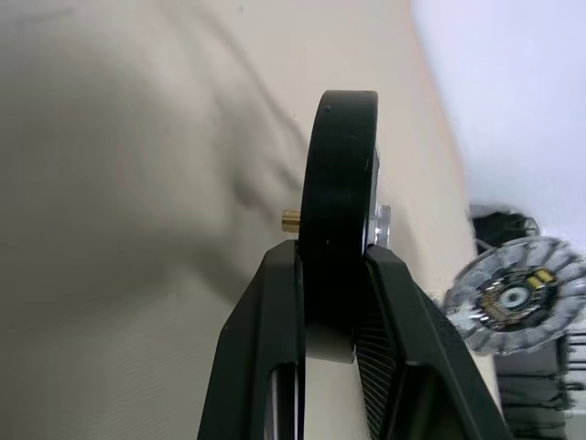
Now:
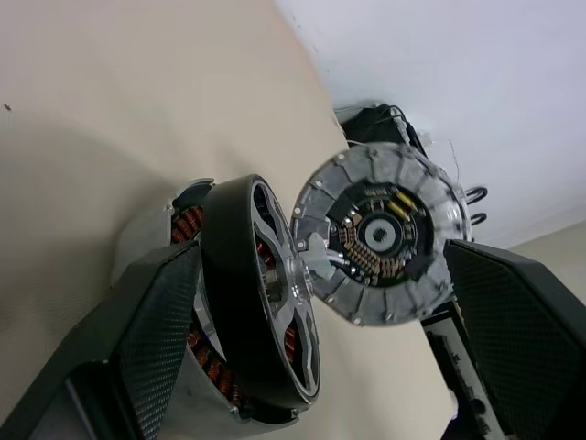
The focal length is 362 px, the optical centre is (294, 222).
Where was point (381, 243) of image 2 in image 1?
[513, 302]
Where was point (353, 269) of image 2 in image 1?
[487, 320]
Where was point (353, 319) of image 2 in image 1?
[479, 351]
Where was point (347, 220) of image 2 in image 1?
[491, 287]
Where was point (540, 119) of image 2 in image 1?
out of view
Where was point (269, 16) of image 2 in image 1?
out of view
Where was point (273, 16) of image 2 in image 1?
out of view
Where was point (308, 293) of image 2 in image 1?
hidden
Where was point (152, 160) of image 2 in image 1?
hidden
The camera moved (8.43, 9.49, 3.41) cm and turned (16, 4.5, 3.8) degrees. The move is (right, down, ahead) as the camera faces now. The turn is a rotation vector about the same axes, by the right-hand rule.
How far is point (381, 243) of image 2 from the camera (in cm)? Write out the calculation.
Match in image 1: (513, 302)
Lens distortion: small
With the camera's turn undone = (513, 302) rotated by (-16, -4.5, -3.8) degrees = (504, 396)
Disparity in y = 396 - 243 = 153 px
Pixels from centre = 396 - 222 = 174 px
Depth = (focal length · move down - pixels from centre · move ahead) / disparity = (362 · 9.49 - 174 · 3.41) / 153 = (3435.38 - 593.34) / 153 = 2842.04 / 153 = 18.6 cm
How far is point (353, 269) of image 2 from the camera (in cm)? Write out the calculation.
Match in image 1: (487, 320)
Lens distortion: small
With the camera's turn undone = (487, 320) rotated by (-16, -4.5, -3.8) degrees = (482, 420)
Disparity in y = 420 - 269 = 151 px
Pixels from centre = 420 - 222 = 198 px
Depth = (focal length · move down - pixels from centre · move ahead) / disparity = (362 · 9.49 - 198 · 3.41) / 151 = (3435.38 - 675.18) / 151 = 2760.2 / 151 = 18.3 cm
